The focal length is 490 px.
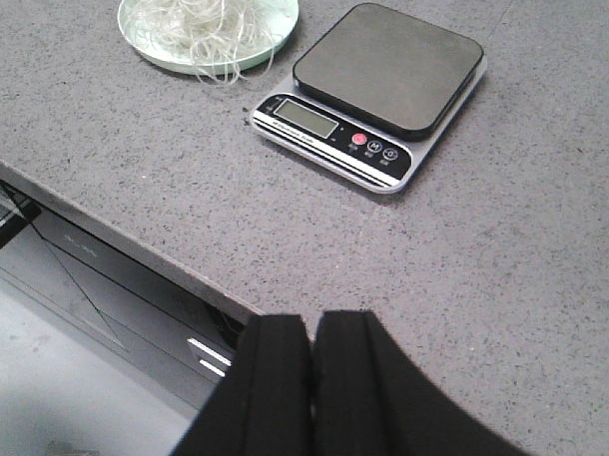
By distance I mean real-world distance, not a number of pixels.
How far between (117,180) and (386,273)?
0.750ft

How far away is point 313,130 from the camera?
40.9 cm

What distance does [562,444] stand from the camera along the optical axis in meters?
0.300

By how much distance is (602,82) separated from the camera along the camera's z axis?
0.489m

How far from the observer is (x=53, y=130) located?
1.409 feet

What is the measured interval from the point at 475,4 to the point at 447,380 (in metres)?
0.436

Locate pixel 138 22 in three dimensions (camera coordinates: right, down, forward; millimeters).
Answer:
(-166, -206, 489)

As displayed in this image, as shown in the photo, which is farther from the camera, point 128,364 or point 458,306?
point 128,364

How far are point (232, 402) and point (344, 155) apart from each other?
1.083 ft

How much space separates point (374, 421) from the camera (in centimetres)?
7.7

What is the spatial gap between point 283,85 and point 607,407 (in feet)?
1.122

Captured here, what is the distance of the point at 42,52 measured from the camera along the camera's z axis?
48.8 centimetres

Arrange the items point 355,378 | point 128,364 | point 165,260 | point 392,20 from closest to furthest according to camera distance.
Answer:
1. point 355,378
2. point 165,260
3. point 392,20
4. point 128,364

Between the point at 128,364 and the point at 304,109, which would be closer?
the point at 304,109

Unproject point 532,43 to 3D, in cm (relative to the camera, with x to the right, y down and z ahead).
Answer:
(24.1, -19.5, 52.1)

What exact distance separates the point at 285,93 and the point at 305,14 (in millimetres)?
156

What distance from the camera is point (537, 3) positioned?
22.16 inches

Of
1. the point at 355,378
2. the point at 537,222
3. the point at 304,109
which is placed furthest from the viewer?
the point at 304,109

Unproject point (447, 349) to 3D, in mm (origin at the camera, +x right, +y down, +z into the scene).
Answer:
(95, 81, 330)

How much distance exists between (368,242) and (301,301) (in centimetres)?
7.2

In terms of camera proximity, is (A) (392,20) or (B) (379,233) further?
(A) (392,20)

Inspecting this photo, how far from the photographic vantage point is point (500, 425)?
0.305 metres

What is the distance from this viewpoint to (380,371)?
85 millimetres
